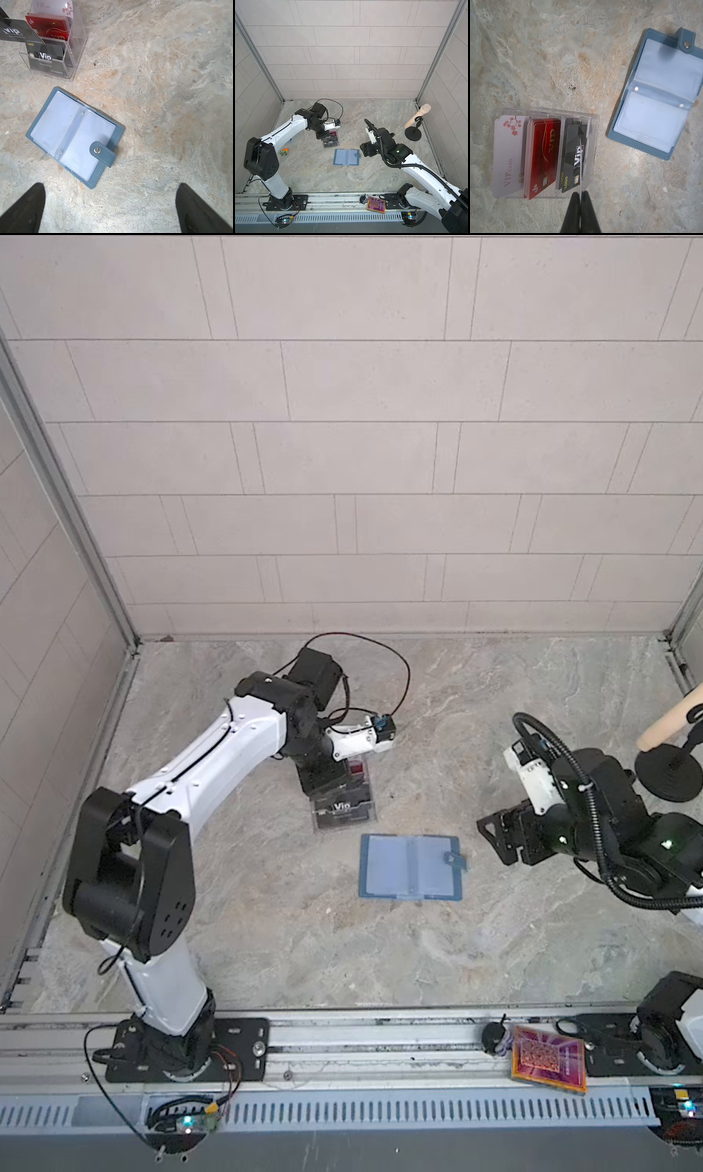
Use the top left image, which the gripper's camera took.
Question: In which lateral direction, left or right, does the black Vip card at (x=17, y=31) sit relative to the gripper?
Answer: left

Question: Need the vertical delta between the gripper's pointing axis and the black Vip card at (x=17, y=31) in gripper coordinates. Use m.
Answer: up by 0.066

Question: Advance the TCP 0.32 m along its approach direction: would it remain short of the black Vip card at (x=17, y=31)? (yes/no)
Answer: no

